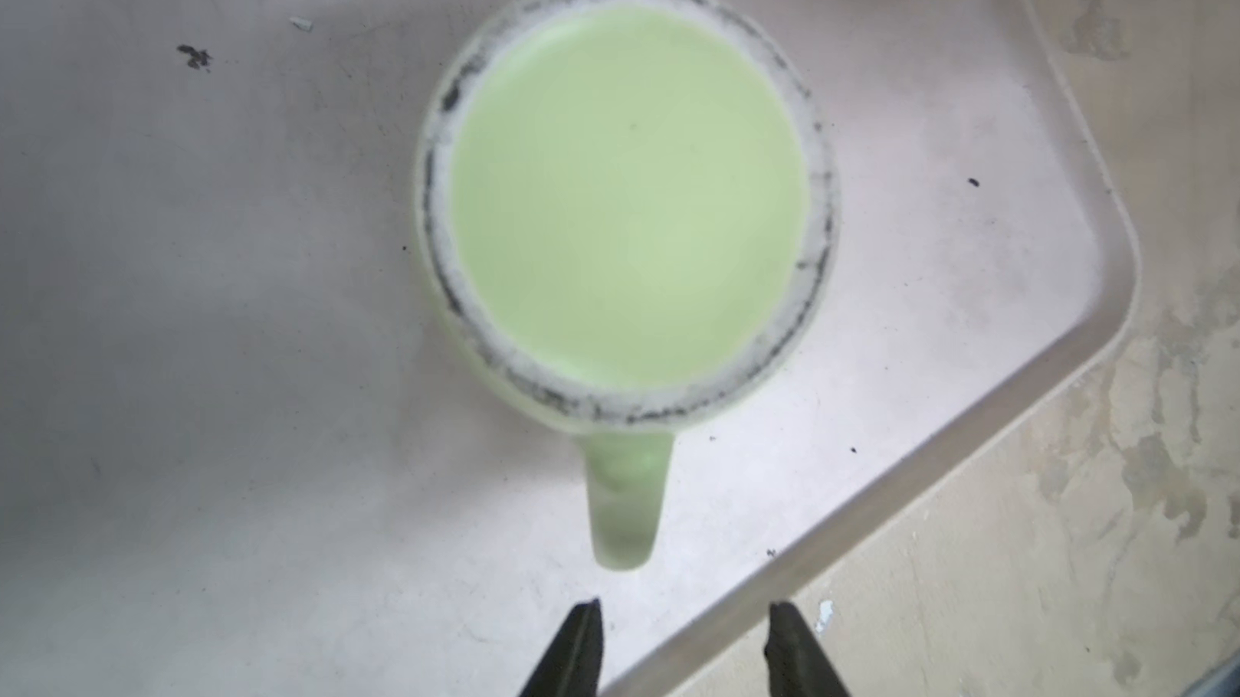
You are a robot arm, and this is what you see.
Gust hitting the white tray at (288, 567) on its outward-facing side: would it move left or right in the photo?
right
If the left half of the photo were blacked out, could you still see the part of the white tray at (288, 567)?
no
